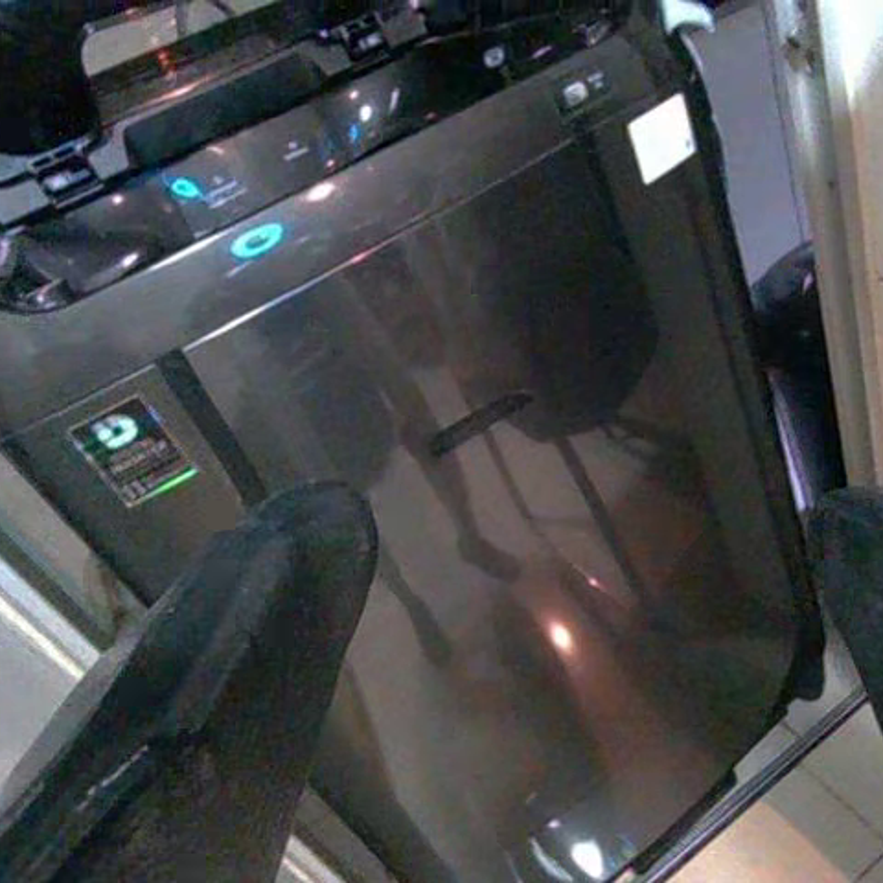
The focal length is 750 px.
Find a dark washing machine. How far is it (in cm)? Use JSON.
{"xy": [405, 252], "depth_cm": 47.9}
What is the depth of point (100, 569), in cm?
45.7
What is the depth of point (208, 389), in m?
0.443
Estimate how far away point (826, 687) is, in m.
0.928
